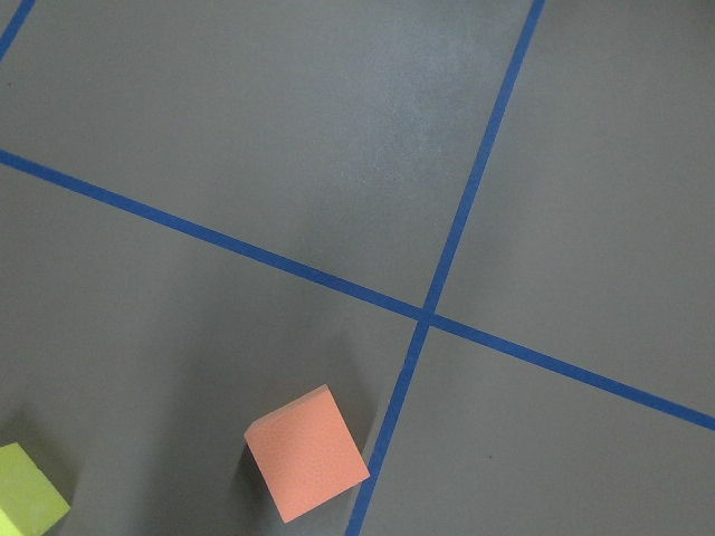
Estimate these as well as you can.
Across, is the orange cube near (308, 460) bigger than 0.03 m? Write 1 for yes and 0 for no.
1

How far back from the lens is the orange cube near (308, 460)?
0.325 m

